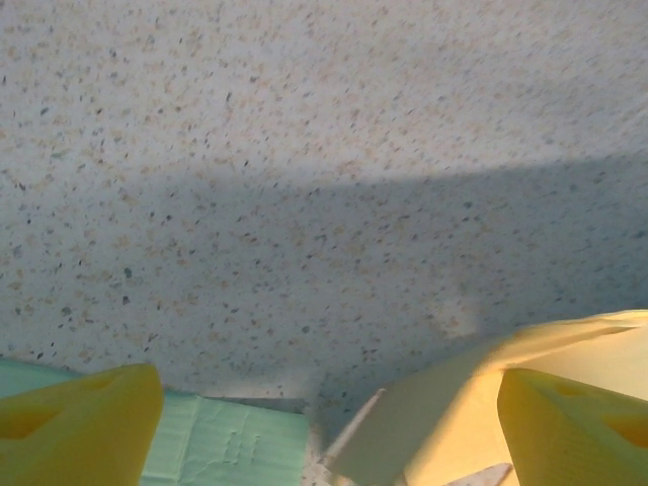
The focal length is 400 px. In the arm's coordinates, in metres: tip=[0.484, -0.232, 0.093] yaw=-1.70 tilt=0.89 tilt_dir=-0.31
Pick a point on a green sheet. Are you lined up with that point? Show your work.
Green sheet: at (210, 442)
Going straight down, the gripper lands at: (290, 395)
Offset right in the picture ≈ -0.030 m
Offset up in the picture ≈ -0.018 m
Picture right, in the arm's axes = (cos(yaw), sin(yaw)) = (cos(-1.70), sin(-1.70)) = (-0.129, -0.992)
Picture up, in the arm's axes = (-sin(yaw), cos(yaw)) = (0.992, -0.129)
Move = offset right · picture right + offset up · picture up = -0.030 · (-0.129, -0.992) + (-0.018) · (0.992, -0.129) = (-0.014, 0.032) m
Goal = tip + move = (0.484, -0.232) + (-0.014, 0.032) = (0.470, -0.200) m
Distance to move = √((-0.014)² + 0.032²) = 0.035 m
Lined up (within 0.02 m)? 0.035 ≥ 0.02, so no
